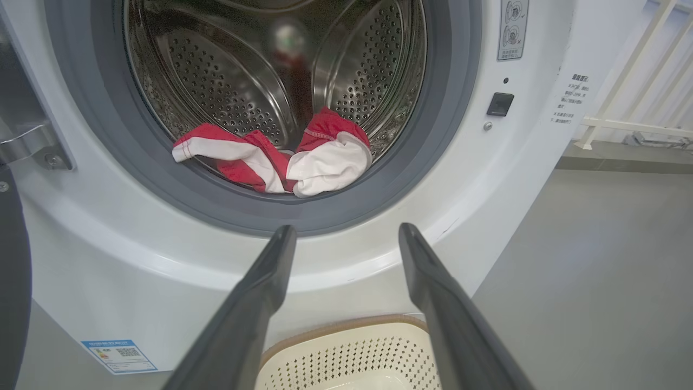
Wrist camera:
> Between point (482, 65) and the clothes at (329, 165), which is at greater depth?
the clothes at (329, 165)
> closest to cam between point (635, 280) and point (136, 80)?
point (136, 80)
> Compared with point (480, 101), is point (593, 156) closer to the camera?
no
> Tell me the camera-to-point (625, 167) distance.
117.6cm
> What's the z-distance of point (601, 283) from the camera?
65.9cm
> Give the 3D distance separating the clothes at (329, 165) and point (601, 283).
80.9cm
